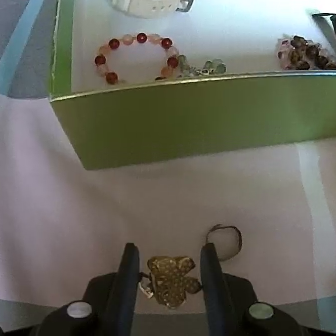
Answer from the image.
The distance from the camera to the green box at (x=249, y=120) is 0.151 m.
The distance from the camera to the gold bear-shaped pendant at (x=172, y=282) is 0.122 m.
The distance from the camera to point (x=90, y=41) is 0.216 m.
